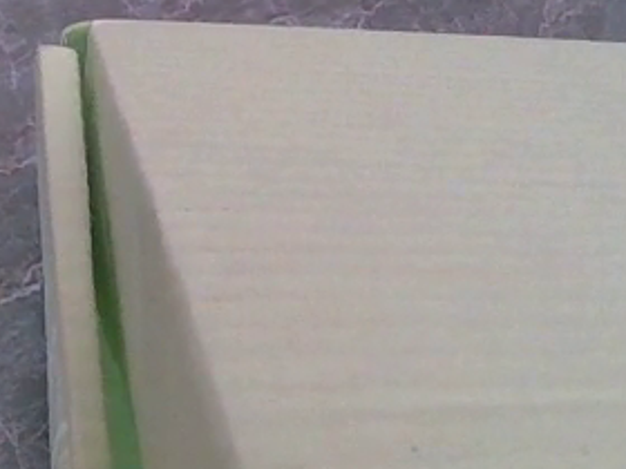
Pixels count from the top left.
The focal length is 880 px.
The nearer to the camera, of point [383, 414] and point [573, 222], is point [383, 414].
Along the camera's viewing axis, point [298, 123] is 0.111 metres out.
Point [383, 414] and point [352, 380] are 0.004 metres apart.
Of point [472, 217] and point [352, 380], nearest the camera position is point [352, 380].
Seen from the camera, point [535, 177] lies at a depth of 0.111 metres.
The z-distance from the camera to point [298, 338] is 0.076 metres.
